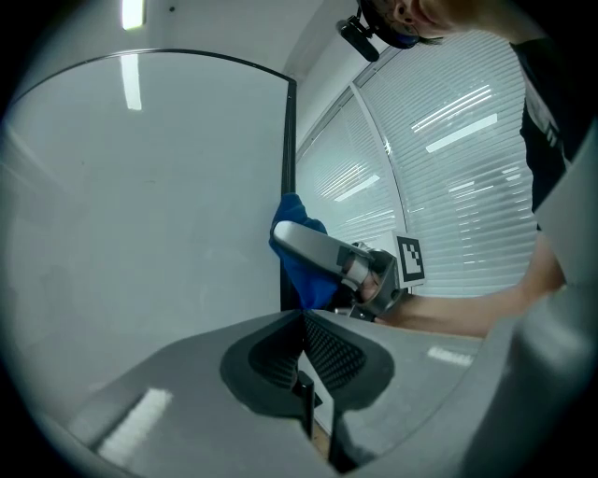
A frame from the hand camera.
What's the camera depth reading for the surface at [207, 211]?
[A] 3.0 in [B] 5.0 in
[B] 5.0 in
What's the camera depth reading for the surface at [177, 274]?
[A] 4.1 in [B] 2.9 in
[A] 4.1 in
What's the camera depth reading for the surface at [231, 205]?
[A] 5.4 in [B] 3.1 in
[A] 5.4 in
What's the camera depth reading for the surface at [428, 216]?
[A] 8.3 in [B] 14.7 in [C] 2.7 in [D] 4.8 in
[B] 14.7 in
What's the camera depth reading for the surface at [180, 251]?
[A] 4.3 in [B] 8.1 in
[A] 4.3 in
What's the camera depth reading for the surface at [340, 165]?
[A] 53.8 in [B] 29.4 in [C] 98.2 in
[B] 29.4 in
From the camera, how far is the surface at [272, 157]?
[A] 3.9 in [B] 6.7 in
[B] 6.7 in
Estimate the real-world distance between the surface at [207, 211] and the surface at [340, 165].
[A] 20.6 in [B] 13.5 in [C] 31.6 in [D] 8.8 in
[C] 31.6 in
